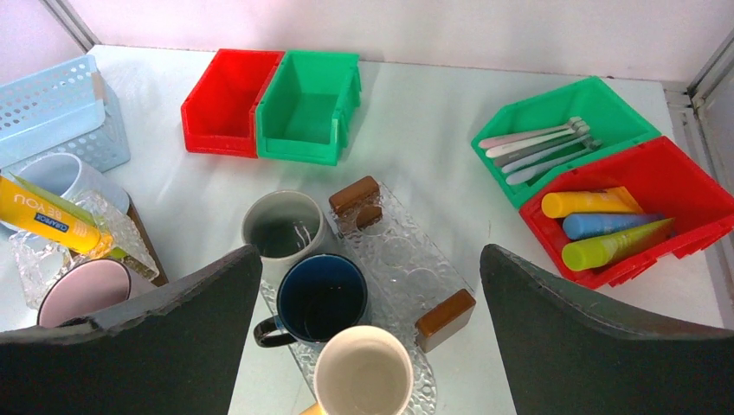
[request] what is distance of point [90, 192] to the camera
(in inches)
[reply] 17.0
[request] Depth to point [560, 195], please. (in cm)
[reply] 41.0
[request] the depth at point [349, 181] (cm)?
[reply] 53.0
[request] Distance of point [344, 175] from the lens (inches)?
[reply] 21.1
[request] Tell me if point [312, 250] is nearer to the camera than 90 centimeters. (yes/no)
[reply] yes
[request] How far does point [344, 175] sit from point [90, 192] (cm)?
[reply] 31.0
